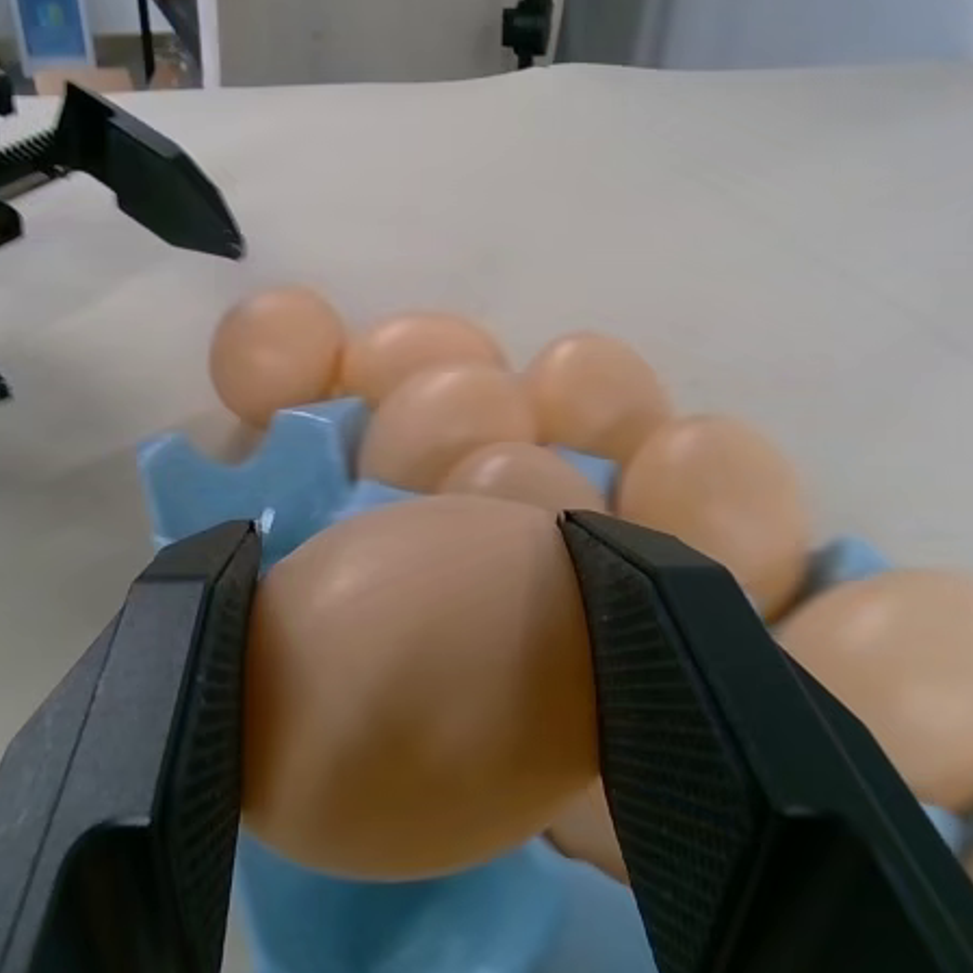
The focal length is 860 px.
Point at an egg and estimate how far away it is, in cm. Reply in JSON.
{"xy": [419, 694], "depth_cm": 8.2}
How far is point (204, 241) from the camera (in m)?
0.230
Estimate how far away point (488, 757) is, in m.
0.083
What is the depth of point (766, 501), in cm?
18.5
